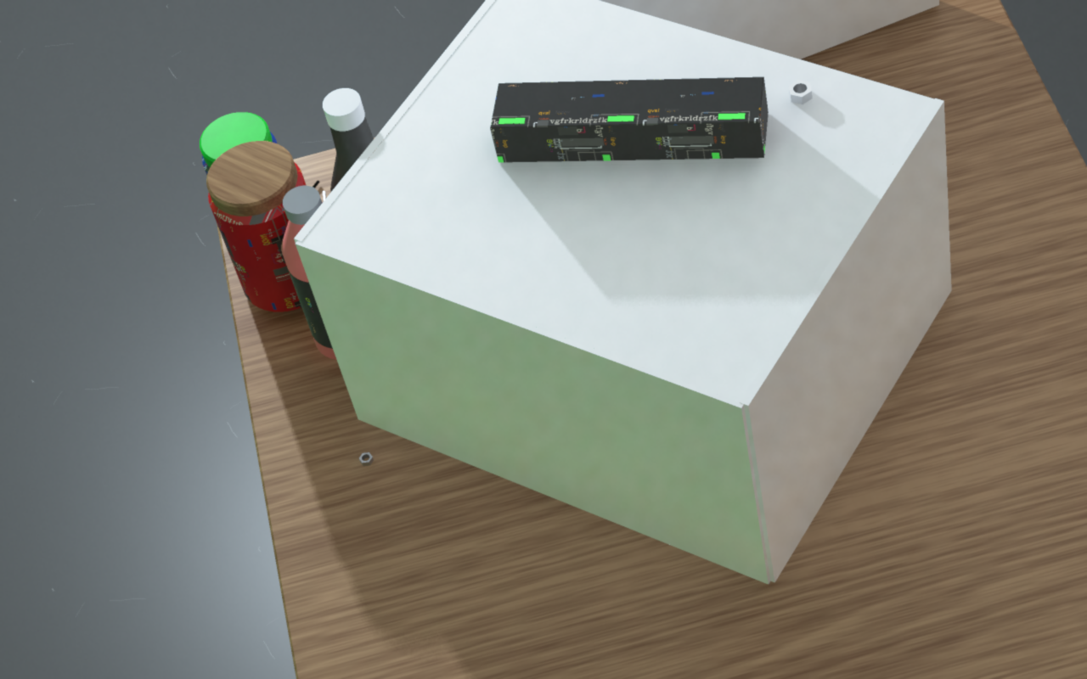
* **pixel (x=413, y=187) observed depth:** 1.8 metres
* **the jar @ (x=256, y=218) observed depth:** 1.9 metres
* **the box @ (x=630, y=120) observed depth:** 1.8 metres
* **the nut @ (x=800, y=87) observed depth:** 1.8 metres
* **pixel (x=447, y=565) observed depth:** 1.8 metres
